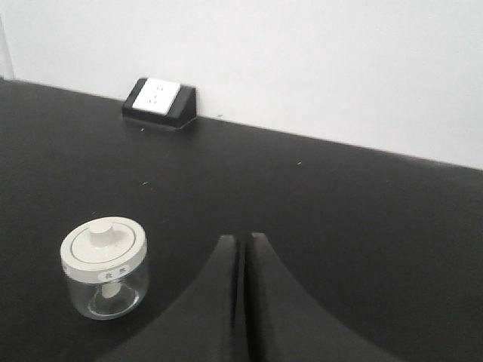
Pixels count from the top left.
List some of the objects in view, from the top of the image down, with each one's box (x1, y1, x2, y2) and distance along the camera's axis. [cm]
black box: [122, 78, 197, 129]; 82.1 cm
clear jar with white lid: [60, 216, 149, 320]; 35.2 cm

